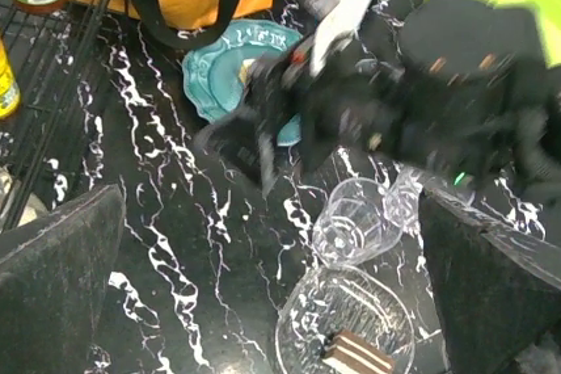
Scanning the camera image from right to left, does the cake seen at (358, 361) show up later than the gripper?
no

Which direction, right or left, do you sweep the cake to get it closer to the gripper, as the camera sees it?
left

